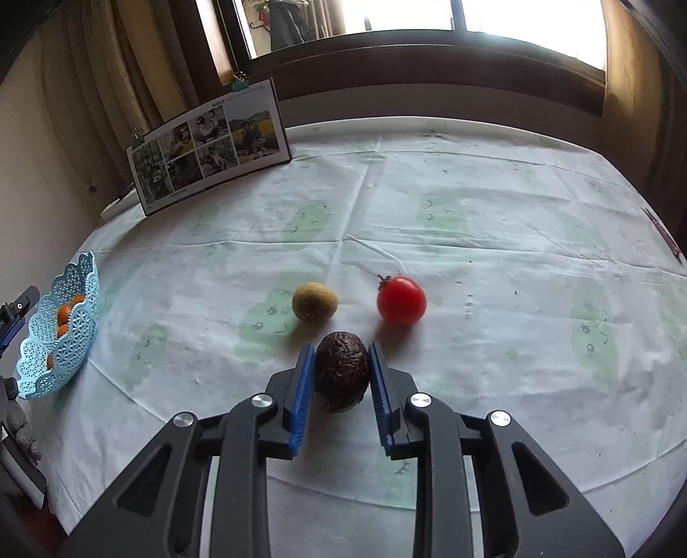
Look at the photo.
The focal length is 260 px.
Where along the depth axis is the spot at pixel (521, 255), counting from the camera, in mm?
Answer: Approximately 171 mm.
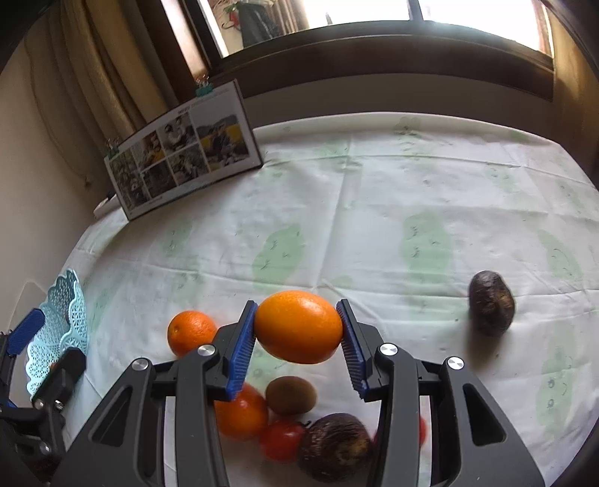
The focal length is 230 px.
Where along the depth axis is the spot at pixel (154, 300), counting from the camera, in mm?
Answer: Approximately 205 mm.
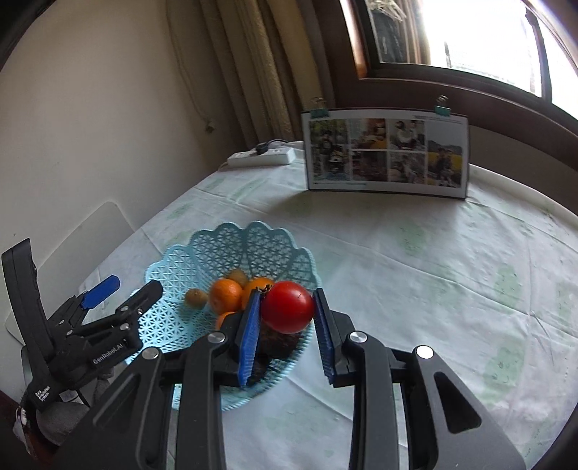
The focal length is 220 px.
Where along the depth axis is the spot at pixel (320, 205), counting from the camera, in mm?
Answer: Approximately 360 mm.
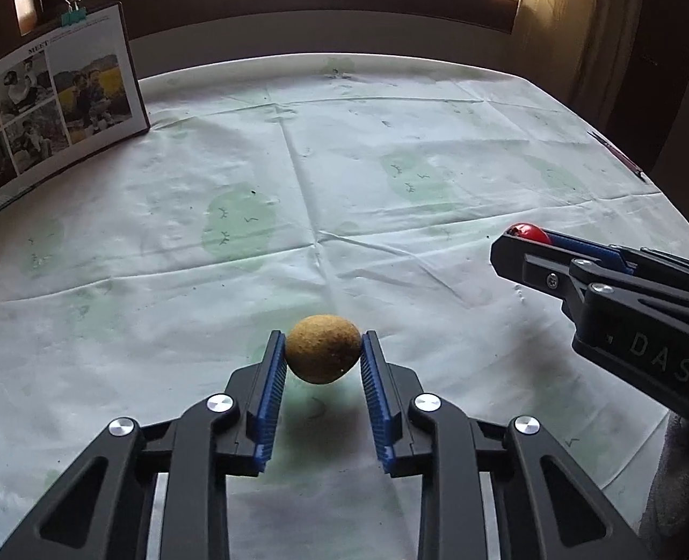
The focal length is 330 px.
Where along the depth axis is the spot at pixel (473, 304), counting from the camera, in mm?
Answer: Approximately 160 mm.
